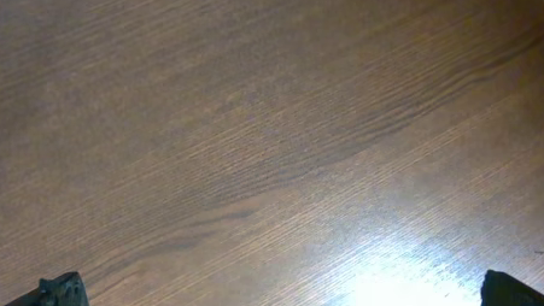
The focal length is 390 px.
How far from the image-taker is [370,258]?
344 mm

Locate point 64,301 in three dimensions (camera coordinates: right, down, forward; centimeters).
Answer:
(-4.7, 3.4, 8.9)

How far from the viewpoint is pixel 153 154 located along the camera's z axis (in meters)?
0.321

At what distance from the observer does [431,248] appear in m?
0.355

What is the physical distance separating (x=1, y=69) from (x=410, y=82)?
351 millimetres

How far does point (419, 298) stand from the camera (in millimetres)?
348

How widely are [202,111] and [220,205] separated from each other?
0.265 feet

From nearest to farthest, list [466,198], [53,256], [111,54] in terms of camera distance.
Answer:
[53,256]
[111,54]
[466,198]

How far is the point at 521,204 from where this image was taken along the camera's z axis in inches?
14.84

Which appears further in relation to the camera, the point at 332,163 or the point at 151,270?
the point at 332,163

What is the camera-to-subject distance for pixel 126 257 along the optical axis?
30.9cm

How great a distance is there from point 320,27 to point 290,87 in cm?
6.6

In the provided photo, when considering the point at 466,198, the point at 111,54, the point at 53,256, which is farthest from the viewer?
the point at 466,198

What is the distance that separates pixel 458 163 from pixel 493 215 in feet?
0.198

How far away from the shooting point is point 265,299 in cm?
32.4

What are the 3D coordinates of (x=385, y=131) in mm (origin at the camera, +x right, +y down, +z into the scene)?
(105, -19, 360)

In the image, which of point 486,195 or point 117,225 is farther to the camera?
point 486,195

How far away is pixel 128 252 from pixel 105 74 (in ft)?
0.479

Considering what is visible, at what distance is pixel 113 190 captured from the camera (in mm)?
313

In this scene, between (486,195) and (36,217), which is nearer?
(36,217)

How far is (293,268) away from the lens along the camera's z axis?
1.087 feet

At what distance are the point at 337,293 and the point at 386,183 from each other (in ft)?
0.348

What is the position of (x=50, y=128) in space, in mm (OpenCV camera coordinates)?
(-176, -20, 310)
